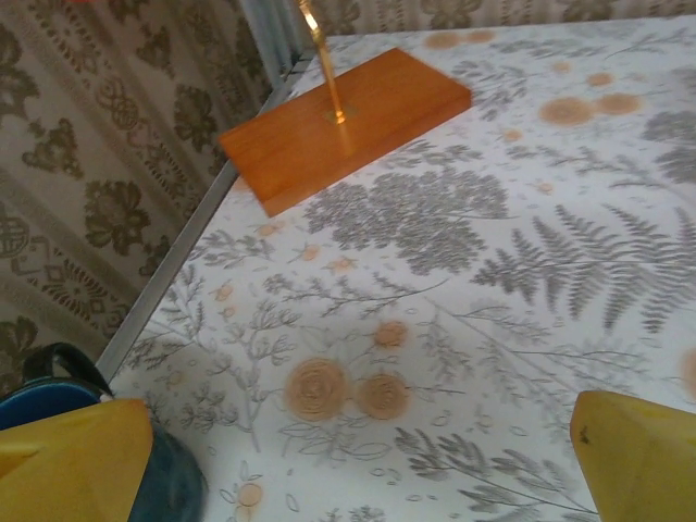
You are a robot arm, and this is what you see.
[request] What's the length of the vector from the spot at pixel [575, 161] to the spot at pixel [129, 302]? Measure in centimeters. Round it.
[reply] 40 cm or so.
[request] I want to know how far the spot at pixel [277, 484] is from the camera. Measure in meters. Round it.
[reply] It's roughly 0.23 m from the lens.
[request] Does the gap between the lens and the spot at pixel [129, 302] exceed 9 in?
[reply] yes
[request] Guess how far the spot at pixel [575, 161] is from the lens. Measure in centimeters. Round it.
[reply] Approximately 32 cm.
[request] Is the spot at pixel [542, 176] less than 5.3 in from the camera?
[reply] no
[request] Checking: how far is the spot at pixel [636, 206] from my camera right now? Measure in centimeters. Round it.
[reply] I'd estimate 29 cm.
